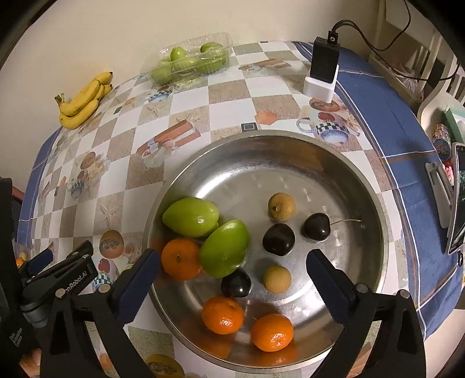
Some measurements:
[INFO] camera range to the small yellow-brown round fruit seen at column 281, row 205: 15.6 centimeters
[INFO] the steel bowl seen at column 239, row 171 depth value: 19.6 centimeters
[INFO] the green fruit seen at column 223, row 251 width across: 3.5 centimeters
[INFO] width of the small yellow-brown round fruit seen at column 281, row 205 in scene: 2.6 centimeters
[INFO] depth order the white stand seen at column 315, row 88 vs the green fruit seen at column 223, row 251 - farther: the white stand
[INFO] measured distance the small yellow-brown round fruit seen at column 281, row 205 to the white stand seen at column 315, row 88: 20.2 centimeters
